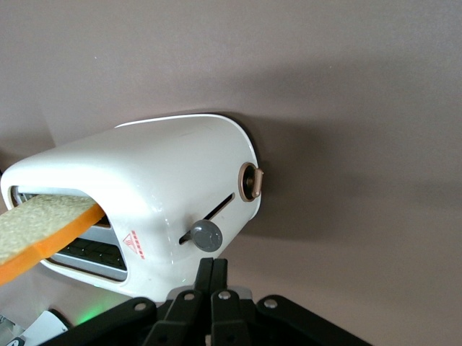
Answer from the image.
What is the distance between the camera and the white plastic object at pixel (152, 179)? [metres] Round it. 0.19 m.
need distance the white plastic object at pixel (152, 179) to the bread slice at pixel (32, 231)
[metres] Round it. 0.11 m.
